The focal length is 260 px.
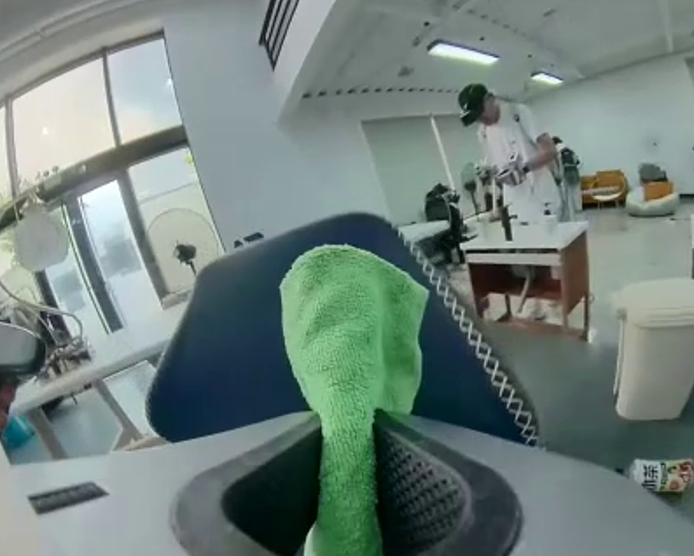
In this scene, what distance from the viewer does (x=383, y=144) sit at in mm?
3838

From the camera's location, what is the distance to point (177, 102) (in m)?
2.67

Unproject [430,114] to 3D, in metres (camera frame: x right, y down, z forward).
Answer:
(1.457, -2.866, 4.092)

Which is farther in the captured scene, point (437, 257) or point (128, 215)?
point (437, 257)

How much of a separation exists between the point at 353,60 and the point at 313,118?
976mm

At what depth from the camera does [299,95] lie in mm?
2661

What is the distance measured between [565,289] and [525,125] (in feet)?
3.12

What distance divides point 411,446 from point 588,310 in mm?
1720

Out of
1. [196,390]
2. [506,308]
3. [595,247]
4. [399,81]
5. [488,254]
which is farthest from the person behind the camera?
[399,81]

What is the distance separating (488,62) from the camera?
98.94 inches

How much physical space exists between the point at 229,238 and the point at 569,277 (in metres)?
3.29

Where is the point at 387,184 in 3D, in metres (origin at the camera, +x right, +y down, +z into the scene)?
(0.609, -1.426, 3.878)

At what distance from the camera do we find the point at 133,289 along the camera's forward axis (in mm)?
2871

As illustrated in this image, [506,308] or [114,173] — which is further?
[114,173]

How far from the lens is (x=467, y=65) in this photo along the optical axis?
3164 millimetres

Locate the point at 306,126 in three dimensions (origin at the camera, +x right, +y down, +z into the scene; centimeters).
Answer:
(-55.3, -207.1, 332.4)

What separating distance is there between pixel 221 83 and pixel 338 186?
6.955 ft

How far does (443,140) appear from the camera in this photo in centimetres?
423.2

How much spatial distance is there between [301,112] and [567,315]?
3.71m

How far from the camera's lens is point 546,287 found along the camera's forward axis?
4.177 feet

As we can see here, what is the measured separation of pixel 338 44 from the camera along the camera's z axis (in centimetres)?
222.4

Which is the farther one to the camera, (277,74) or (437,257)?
(437,257)

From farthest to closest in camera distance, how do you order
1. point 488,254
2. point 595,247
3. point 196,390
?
point 595,247 > point 488,254 > point 196,390
